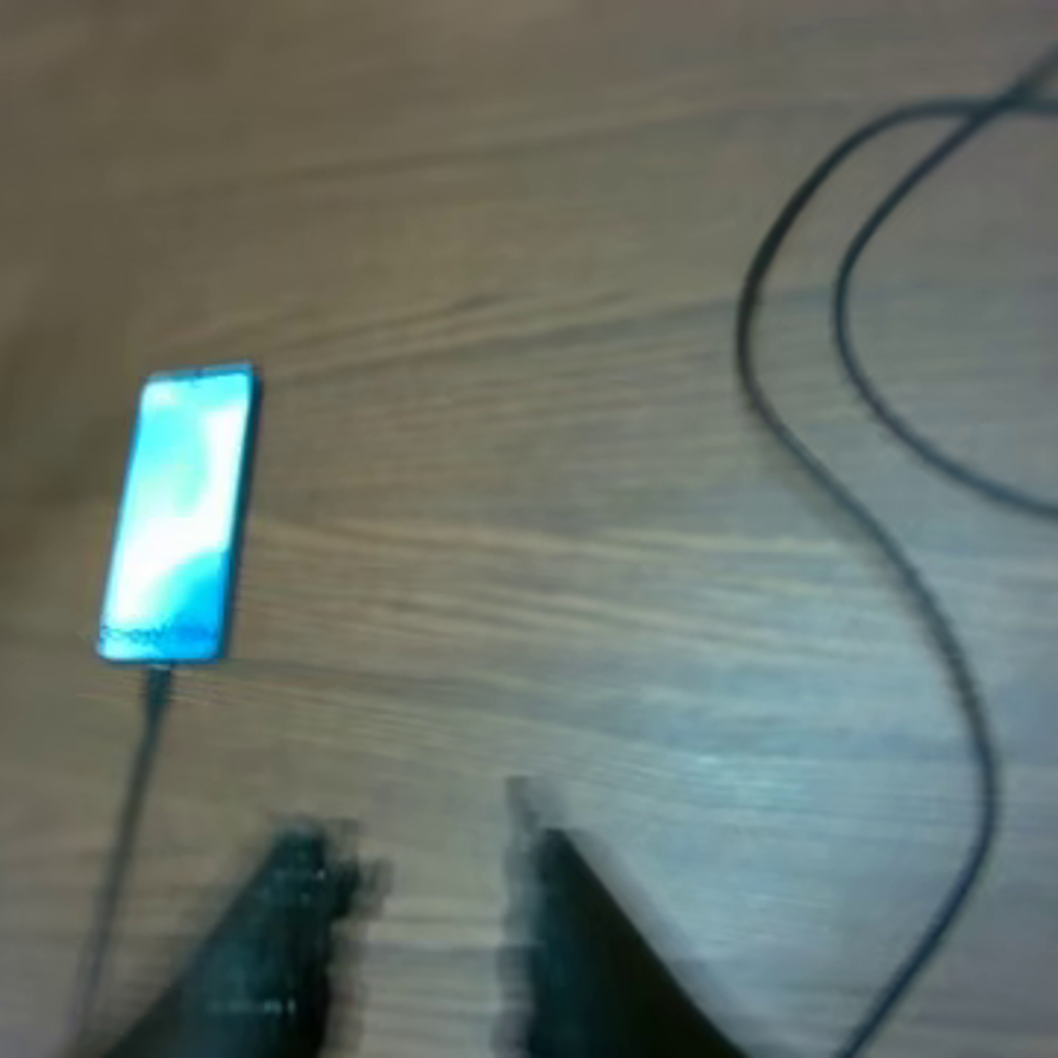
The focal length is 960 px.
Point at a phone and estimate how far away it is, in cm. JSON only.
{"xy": [189, 468], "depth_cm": 51.0}
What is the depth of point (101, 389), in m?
0.562
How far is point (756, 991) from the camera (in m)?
0.351
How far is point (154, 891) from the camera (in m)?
0.452
